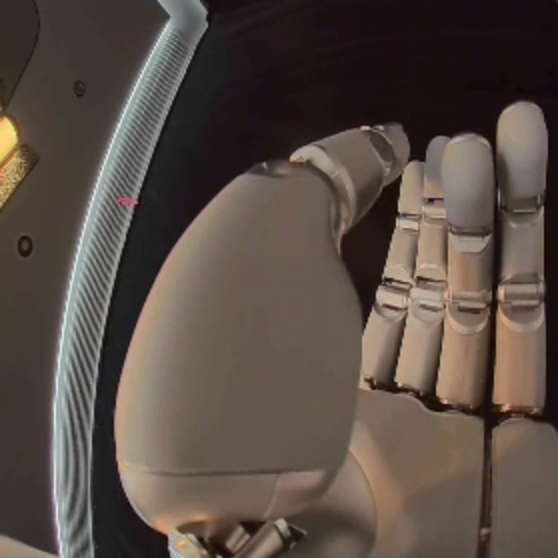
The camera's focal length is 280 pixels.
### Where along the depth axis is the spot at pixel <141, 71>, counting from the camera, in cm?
roughly 163.2 centimeters

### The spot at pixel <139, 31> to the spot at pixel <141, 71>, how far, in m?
roughly 0.246 meters

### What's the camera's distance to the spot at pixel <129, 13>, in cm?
roughly 142.7 centimeters

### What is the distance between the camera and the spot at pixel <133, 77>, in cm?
roughly 160.2 centimeters

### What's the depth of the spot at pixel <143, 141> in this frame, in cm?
roughly 170.7 centimeters

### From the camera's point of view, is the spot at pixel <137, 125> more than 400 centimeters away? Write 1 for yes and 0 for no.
0

